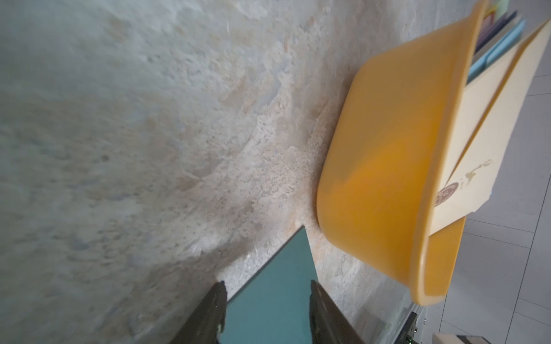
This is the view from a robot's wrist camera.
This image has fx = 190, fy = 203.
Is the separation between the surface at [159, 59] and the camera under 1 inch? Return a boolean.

False

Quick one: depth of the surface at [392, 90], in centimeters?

It's about 10.5 centimeters away.

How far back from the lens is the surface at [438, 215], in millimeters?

Estimated at 198 millimeters.

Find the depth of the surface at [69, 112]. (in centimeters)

About 5.4 centimeters.

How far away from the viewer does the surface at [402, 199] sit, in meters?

Roughly 0.085 meters.

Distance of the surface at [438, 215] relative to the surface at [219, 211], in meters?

They're about 0.227 meters apart.

